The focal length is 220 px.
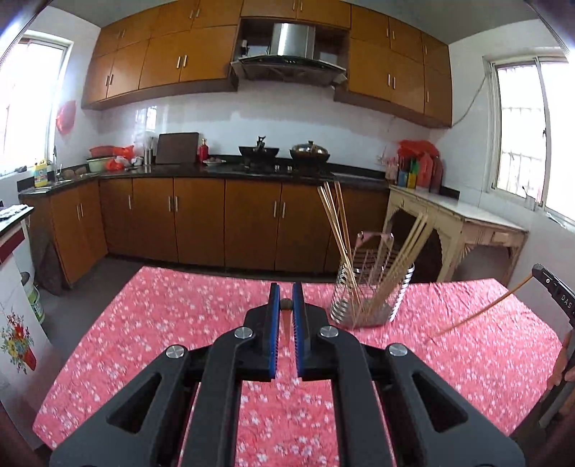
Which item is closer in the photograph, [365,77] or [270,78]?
[365,77]

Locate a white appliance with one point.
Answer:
(18, 341)

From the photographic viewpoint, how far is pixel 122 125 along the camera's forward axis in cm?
163.8

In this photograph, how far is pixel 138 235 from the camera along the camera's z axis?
1.490 metres

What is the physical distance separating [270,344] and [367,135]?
2195mm

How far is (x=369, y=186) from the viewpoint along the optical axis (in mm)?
1479

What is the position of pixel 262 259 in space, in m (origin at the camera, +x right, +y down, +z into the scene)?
(-0.184, 0.190, 1.634)

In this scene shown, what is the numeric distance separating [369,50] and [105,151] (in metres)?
2.501

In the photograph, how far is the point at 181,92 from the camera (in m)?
1.554

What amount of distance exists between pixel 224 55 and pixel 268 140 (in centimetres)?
86.9

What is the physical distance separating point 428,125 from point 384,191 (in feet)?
3.756

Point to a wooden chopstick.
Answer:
[286,304]

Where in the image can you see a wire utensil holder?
(370, 291)

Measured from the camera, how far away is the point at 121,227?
145.3 centimetres

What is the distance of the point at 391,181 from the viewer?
6.330 ft

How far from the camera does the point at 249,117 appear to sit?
1.766m

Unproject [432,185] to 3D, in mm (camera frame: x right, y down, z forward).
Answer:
(1348, -446, 1710)

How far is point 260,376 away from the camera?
0.065 m

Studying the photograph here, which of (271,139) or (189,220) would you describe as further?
(271,139)

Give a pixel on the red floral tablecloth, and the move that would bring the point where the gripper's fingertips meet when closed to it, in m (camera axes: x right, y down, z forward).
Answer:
(162,323), offset (-0.226, 0.129, 0.201)

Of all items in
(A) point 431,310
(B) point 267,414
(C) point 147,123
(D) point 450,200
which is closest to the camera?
(B) point 267,414
